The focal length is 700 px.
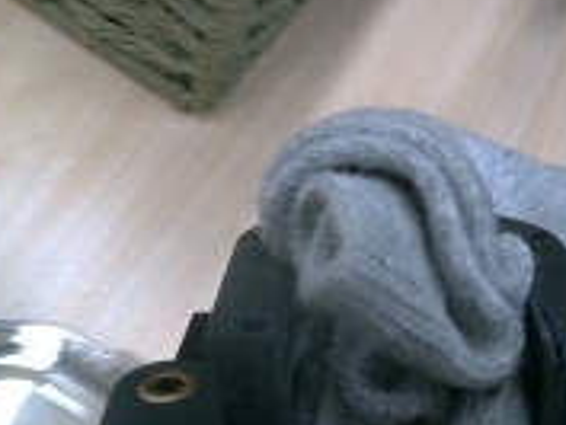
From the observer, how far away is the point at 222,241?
20.1 cm

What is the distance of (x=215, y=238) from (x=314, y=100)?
0.061 metres

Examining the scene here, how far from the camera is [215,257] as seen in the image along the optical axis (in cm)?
19.8

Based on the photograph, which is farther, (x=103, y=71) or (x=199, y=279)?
(x=103, y=71)

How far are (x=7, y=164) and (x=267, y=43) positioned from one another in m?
0.087

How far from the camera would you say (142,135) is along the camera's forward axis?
0.208 m

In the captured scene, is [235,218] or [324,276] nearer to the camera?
[324,276]

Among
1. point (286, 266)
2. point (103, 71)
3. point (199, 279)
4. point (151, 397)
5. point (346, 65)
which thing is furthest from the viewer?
point (346, 65)

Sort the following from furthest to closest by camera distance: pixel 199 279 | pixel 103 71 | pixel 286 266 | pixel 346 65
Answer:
pixel 346 65
pixel 103 71
pixel 199 279
pixel 286 266

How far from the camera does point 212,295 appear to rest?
193 millimetres

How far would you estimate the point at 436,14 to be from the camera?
26.2 centimetres

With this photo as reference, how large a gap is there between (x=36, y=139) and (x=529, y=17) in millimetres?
194

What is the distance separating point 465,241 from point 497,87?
0.624ft

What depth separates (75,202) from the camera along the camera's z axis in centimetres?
19.4

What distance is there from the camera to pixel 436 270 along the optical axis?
0.266 feet

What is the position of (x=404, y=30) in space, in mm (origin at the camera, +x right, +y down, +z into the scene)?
(45, -67, 254)

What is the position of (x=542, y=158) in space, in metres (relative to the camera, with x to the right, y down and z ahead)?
(0.094, -0.020, 0.247)

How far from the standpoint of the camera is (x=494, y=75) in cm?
25.7

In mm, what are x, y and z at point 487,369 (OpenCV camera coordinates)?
(24, 18, 78)

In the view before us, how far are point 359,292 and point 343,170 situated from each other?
1.7cm

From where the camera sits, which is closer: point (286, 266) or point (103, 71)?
point (286, 266)

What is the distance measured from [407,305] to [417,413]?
0.016m

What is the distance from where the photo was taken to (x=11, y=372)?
170mm
